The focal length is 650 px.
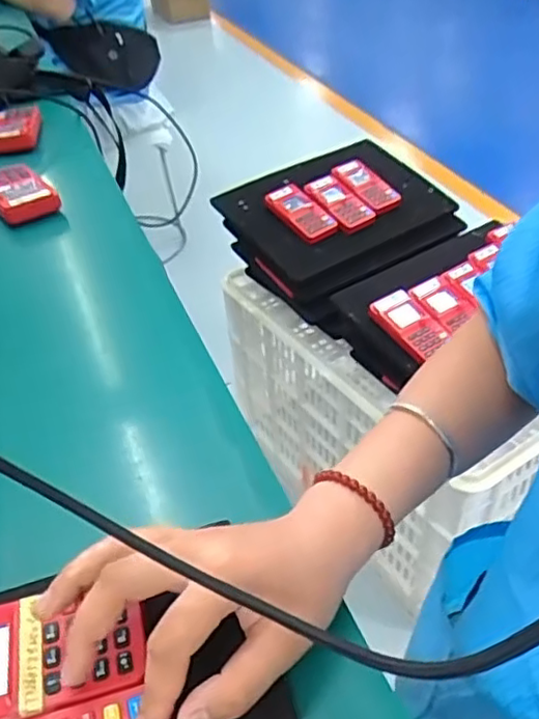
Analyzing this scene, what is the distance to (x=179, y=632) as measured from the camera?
273mm

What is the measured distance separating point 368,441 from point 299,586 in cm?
10.5

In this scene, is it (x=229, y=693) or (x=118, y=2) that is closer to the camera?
(x=229, y=693)

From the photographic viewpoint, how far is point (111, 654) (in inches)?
12.21

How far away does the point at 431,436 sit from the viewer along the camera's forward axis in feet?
1.227

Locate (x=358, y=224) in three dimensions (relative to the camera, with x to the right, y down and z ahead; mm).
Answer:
(140, -211, 1023)

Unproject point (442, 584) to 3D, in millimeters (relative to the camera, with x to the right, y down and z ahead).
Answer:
(116, 152, 423)

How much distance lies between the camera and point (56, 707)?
0.957ft

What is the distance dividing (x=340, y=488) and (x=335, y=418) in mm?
707

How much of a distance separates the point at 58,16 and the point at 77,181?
771mm

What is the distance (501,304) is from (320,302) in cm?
63.5

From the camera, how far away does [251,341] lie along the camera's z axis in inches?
49.88

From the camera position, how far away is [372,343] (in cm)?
89.3

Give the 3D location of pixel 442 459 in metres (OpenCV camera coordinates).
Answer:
(0.101, 0.058, 0.372)

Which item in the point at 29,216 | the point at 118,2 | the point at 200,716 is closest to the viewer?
the point at 200,716

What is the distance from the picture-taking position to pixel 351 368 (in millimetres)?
989

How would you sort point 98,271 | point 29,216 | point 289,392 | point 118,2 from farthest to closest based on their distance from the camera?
1. point 118,2
2. point 289,392
3. point 98,271
4. point 29,216

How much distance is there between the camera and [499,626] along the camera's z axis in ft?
0.985

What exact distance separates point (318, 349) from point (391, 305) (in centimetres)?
19.2

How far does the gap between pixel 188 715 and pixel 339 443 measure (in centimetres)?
81.5

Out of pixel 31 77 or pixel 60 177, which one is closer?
pixel 60 177

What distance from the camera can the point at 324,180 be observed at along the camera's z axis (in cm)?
105.5
